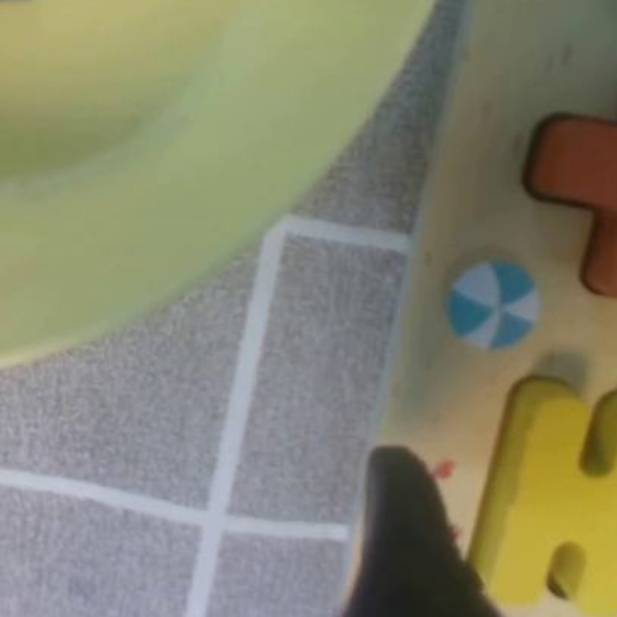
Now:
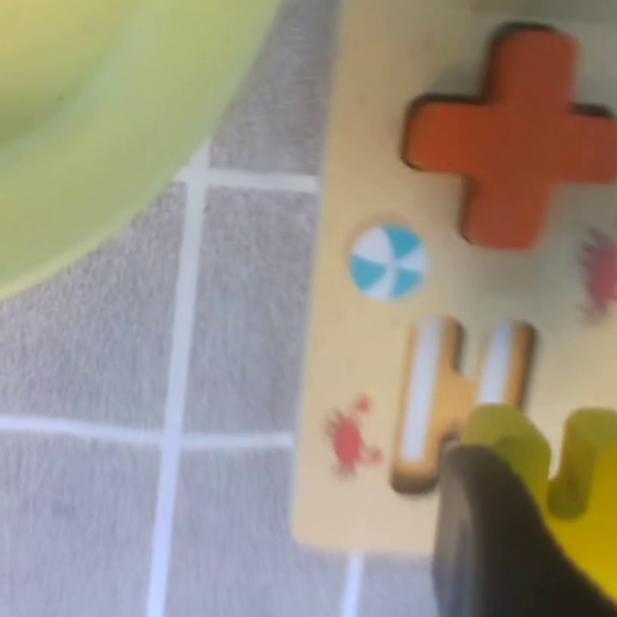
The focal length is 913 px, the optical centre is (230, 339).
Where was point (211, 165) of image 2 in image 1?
[293, 212]
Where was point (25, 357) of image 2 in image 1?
[58, 408]
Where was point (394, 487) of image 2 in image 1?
hidden
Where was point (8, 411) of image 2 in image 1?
[32, 468]
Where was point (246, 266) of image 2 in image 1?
[321, 328]
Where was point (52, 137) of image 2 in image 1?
[119, 160]
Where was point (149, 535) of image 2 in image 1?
out of view
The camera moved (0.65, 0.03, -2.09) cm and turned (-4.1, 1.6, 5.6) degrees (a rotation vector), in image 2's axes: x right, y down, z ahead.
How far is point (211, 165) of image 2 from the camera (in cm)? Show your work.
Match in image 1: (293, 212)
Lens distortion: small
With the camera's turn undone = (293, 212) rotated by (4.1, -1.6, -5.6) degrees = (252, 141)
Parallax in x = 252 − 211 = 41 px
Pixels from centre = 252 − 230 = 22 px
Depth = (focal length × move right − pixels from centre × move ahead) / parallax = (913 × 0.65 − 22 × (-2.09)) / 41 = (593.45 − (-45.98)) / 41 = 639.43 / 41 = 15.6 cm
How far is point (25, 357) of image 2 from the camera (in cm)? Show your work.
Match in image 1: (58, 408)
Lens distortion: small
With the camera's turn undone = (58, 408) rotated by (4.1, -1.6, -5.6) degrees = (37, 361)
Parallax in x = 37 − 25 = 12 px
Pixels from centre = 37 − 230 = -193 px
Depth = (focal length × move right − pixels from centre × move ahead) / parallax = (913 × 0.65 − (-193) × (-2.09)) / 12 = (593.45 − 403.37) / 12 = 190.08 / 12 = 15.8 cm
